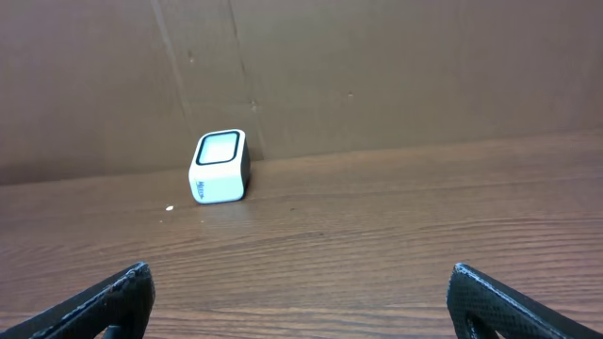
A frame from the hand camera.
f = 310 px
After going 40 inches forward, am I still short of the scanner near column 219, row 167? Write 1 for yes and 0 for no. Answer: 0
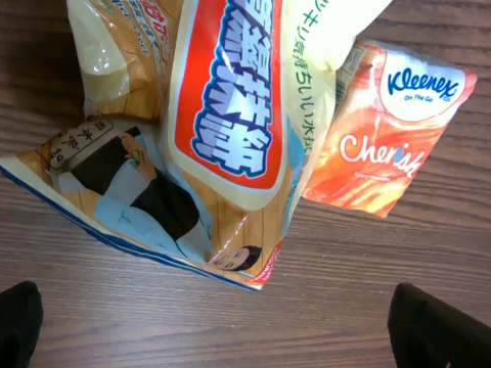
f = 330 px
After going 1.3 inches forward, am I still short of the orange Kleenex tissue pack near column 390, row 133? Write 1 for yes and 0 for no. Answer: 1
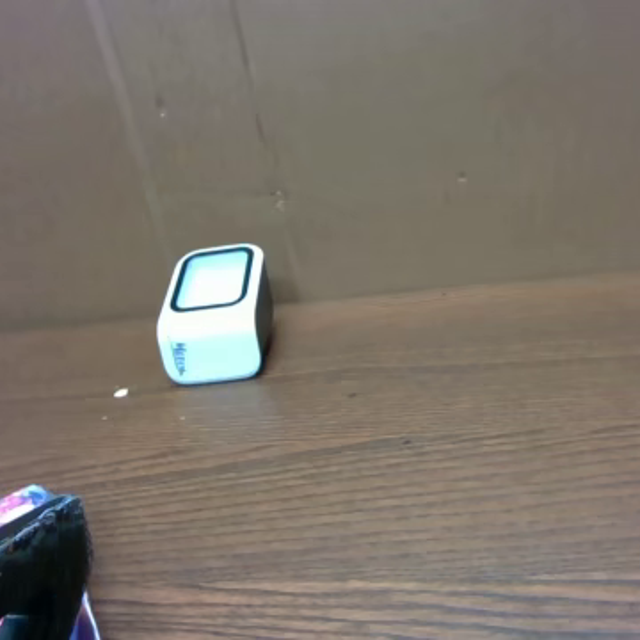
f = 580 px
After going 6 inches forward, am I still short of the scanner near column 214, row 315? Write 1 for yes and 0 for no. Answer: 1
